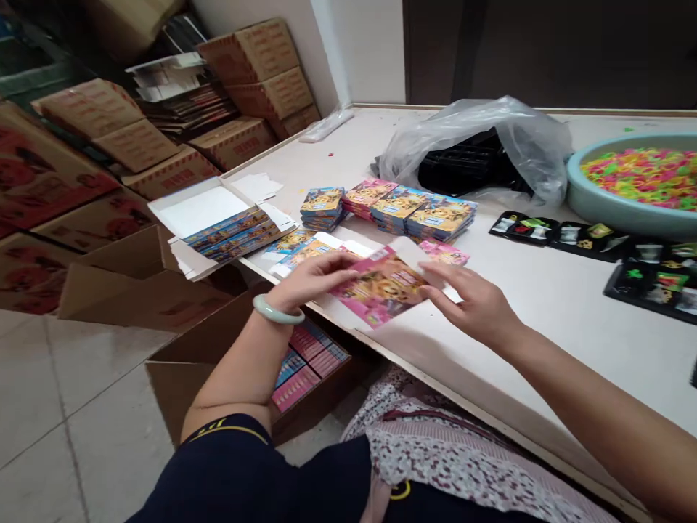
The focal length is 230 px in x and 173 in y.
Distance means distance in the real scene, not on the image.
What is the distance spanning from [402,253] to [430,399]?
35.9 centimetres

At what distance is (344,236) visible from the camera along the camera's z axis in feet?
1.989

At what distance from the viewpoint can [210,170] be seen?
127.6 centimetres

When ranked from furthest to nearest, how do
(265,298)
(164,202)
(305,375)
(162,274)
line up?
(162,274) → (305,375) → (164,202) → (265,298)

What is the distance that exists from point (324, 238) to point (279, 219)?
211 mm

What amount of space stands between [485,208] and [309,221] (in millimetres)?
471

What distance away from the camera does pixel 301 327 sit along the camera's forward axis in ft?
3.681

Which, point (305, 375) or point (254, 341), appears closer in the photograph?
point (254, 341)

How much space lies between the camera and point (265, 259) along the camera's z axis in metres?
0.631

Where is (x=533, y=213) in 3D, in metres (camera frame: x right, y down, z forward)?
(0.434, -0.150, 0.528)

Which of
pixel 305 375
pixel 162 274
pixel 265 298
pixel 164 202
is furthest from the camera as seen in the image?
pixel 162 274

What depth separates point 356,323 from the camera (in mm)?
341

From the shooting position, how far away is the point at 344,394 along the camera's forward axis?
1.024 metres

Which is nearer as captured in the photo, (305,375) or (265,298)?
(265,298)

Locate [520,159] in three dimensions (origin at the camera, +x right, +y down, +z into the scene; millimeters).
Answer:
(348, -274, 455)

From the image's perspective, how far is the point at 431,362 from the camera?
37.8 centimetres

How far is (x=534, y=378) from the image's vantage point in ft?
0.729

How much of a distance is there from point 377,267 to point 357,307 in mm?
83

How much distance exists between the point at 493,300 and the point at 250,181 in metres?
0.999

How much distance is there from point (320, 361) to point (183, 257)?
74.6 cm

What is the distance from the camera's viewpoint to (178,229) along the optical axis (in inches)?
24.41

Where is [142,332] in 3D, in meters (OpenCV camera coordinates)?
(-1.423, 0.652, 1.644)
